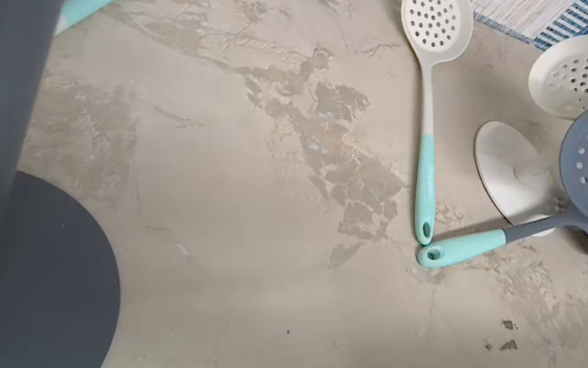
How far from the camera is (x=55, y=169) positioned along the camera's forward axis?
31.9 cm

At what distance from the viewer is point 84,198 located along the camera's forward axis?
0.320 meters

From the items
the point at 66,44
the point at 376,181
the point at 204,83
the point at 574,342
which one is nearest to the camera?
the point at 66,44

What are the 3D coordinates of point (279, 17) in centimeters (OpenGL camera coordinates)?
(-1.1, 14.7, -46.0)

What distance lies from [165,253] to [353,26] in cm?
29.8

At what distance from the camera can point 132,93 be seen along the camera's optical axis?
36.0cm

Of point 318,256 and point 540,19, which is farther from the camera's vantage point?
point 540,19

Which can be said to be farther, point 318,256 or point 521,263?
point 521,263

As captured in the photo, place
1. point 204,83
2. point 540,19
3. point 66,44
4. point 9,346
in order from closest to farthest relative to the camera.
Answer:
point 9,346, point 66,44, point 204,83, point 540,19

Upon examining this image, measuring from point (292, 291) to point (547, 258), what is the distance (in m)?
0.317

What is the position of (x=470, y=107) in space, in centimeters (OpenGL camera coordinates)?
(21.3, 8.6, -55.5)

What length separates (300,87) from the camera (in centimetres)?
43.5

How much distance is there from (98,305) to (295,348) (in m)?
0.117

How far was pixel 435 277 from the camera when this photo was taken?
0.419m

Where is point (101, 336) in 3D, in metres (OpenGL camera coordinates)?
(-0.094, -0.072, -0.292)

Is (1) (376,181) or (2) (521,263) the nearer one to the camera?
(1) (376,181)

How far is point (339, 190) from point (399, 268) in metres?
0.077

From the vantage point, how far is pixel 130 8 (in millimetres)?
388

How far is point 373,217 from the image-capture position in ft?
1.356

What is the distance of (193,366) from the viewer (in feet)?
1.010

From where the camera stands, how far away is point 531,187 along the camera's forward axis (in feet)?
1.778

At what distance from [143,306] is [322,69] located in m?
0.246

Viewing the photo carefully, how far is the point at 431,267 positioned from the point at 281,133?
0.165 m
